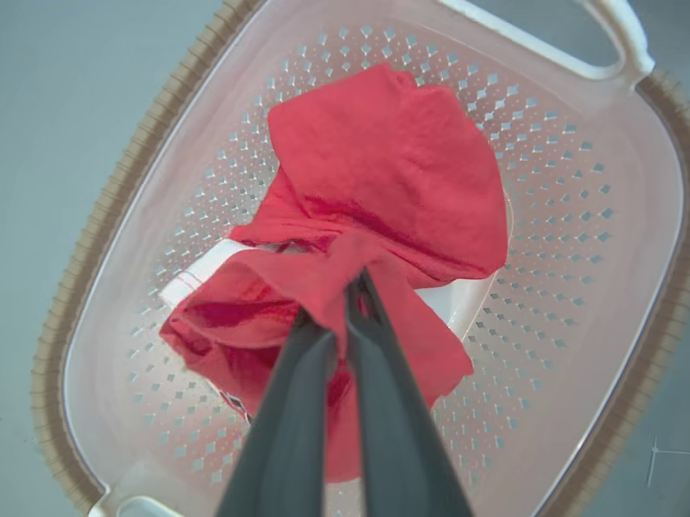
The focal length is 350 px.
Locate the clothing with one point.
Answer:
[387, 157]

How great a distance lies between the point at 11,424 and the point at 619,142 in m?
0.528

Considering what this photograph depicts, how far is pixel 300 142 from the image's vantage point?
0.628ft

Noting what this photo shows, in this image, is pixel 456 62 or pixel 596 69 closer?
pixel 596 69

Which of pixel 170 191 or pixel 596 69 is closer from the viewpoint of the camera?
pixel 596 69

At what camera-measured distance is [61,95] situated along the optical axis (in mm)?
317

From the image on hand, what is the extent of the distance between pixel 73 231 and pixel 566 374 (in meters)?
0.394

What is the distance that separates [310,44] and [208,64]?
6.0 cm

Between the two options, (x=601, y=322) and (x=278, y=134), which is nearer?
(x=601, y=322)

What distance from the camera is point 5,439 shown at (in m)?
0.329

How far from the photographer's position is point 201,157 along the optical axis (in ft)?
0.607

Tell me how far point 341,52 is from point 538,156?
0.134 m

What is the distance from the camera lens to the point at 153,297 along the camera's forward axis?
0.204 meters

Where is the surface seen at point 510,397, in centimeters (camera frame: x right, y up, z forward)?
(9.3, -7.8, 19.8)

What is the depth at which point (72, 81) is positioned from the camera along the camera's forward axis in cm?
31.6

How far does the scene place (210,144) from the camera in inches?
7.30

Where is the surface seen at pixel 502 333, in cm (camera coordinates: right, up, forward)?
(10.5, -5.0, 23.6)

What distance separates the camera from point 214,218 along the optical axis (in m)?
0.222
